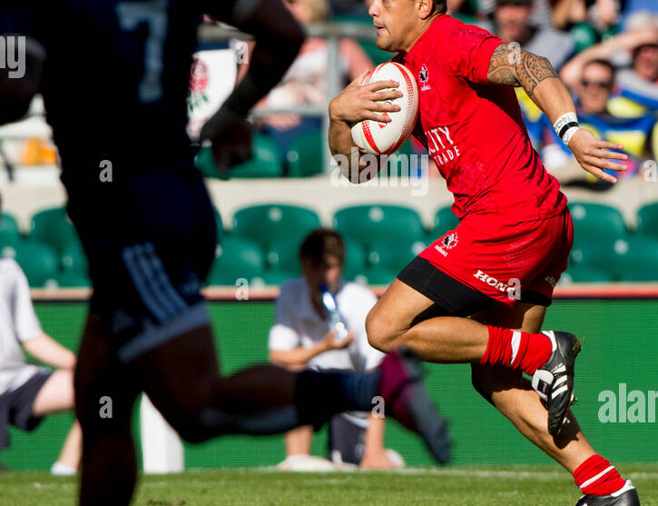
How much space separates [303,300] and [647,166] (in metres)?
3.59

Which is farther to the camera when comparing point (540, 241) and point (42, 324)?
point (42, 324)

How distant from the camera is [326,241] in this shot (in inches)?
464

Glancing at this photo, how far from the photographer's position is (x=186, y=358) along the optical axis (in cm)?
498

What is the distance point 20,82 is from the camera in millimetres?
4821

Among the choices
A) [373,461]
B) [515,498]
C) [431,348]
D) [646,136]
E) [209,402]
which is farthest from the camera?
[646,136]

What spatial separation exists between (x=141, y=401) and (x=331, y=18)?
15.2 feet

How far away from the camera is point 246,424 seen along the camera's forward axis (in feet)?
15.9

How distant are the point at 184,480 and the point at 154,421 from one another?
1.02m

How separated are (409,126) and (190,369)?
2.68m

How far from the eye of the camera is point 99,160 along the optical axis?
16.8 feet

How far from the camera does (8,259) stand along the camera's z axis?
39.7 ft

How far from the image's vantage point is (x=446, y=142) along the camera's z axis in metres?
7.45

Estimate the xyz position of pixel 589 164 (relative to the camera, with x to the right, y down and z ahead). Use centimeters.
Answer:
(88, -30, 602)

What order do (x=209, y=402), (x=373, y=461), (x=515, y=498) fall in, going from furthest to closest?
1. (x=373, y=461)
2. (x=515, y=498)
3. (x=209, y=402)

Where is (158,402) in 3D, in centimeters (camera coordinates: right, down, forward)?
(-48, 42, 504)

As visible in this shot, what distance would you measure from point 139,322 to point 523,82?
2.36 m

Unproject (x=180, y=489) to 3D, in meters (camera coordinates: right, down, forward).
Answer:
(-0.84, 1.34, 10.16)

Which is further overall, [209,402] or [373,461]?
[373,461]

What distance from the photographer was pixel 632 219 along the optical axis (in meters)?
14.2

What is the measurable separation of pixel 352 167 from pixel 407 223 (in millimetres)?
5712

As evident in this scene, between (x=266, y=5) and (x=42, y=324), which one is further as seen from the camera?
(x=42, y=324)

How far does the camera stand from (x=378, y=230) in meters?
13.7
